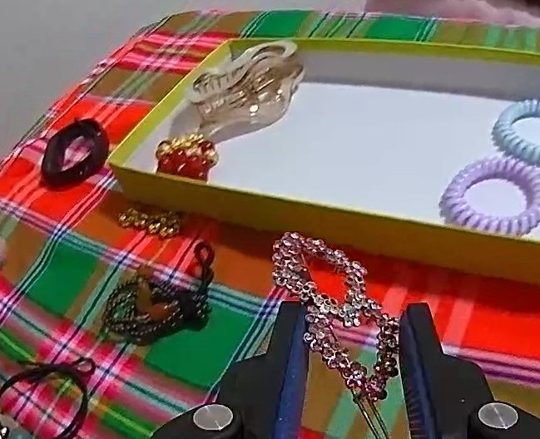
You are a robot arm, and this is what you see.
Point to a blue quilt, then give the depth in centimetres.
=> not in this picture
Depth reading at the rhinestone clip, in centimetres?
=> 13.8cm
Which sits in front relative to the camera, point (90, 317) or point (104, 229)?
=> point (90, 317)
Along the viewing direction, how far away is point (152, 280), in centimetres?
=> 26.5cm
